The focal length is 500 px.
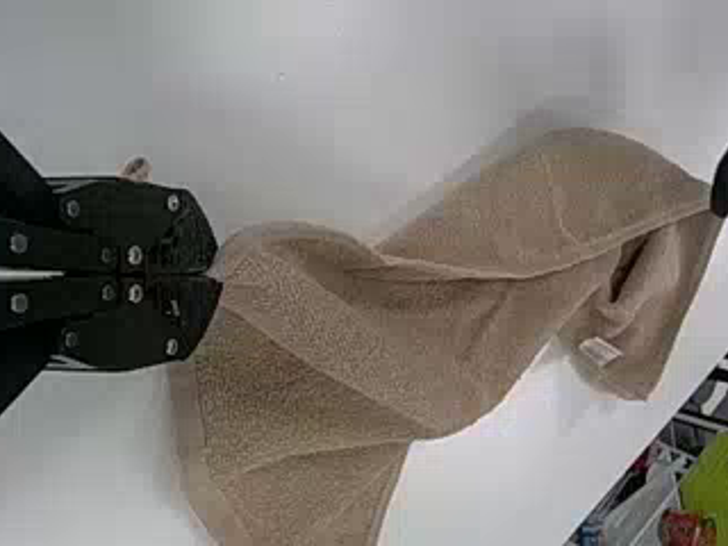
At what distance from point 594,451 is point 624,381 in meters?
0.08

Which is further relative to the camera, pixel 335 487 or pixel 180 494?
pixel 335 487

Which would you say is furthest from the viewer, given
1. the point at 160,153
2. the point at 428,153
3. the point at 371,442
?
the point at 428,153

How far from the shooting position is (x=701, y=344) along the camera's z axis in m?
0.57

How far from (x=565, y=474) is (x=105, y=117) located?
17.84 inches

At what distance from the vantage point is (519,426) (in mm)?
409

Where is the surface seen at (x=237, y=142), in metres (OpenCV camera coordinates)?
(-0.069, -0.072, 0.274)

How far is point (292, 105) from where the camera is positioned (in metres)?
0.29

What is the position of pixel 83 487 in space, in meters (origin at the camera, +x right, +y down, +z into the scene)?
(-0.137, 0.105, 0.247)

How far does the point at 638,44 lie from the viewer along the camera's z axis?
1.513 feet

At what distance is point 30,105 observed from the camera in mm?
226

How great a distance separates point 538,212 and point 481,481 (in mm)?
216

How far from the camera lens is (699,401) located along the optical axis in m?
2.24

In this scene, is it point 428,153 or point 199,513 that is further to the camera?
point 428,153

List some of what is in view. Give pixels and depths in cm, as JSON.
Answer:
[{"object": "small white label", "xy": [601, 349], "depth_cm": 41.3}]

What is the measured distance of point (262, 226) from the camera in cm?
27.2

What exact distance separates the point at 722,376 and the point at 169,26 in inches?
102.99

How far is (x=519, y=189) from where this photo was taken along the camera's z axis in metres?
0.36
